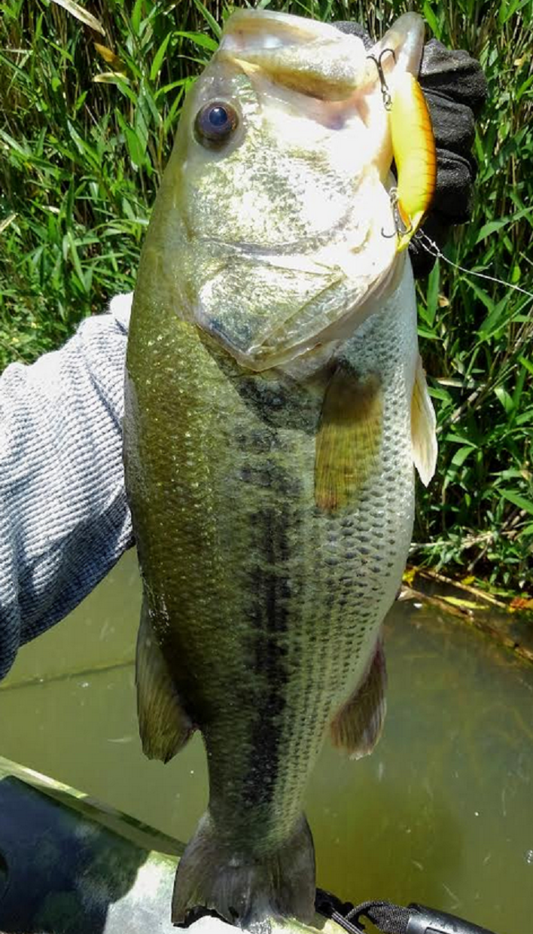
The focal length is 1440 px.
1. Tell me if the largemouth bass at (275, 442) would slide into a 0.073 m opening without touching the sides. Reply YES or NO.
NO
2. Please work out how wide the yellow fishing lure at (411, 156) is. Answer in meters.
0.017 m
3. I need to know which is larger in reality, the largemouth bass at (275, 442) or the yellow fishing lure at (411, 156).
the largemouth bass
